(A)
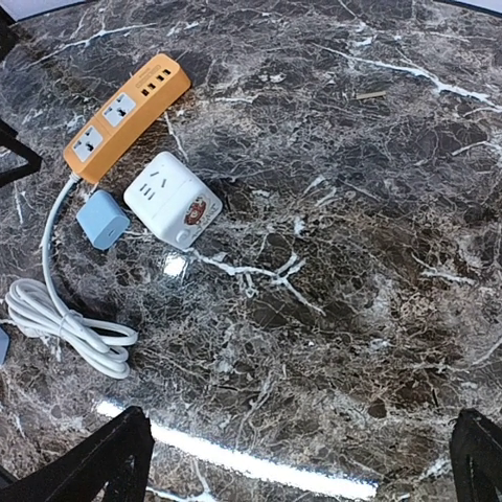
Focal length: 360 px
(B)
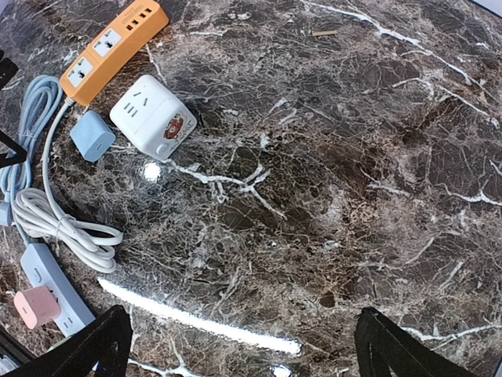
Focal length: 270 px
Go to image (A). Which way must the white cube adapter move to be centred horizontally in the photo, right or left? right
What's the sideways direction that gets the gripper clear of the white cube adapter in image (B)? right
